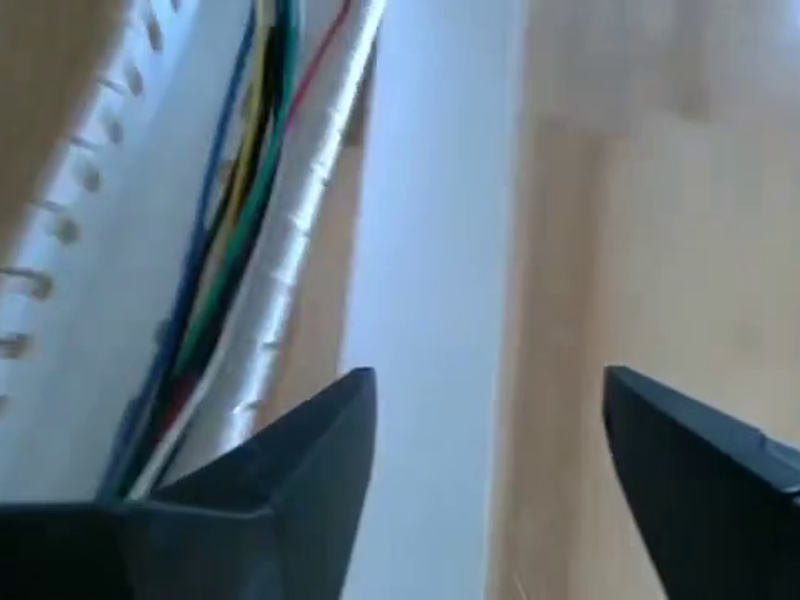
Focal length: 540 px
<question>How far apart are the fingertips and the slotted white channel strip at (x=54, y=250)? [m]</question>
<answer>~0.124 metres.</answer>
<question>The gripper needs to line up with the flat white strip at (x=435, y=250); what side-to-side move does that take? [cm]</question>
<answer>Left 1.3 centimetres.</answer>
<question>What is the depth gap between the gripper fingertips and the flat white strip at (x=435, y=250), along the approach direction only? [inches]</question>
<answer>~3.3 inches.</answer>
